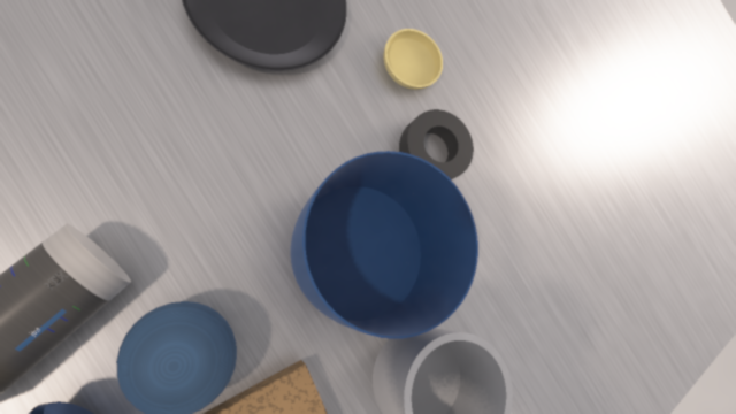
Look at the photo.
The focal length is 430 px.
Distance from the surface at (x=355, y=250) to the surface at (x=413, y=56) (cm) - 18.3 centimeters
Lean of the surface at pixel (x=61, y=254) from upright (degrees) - 73°
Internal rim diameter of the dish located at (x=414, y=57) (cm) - 5.1 centimeters
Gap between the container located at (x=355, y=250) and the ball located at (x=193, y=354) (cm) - 5.1 centimeters
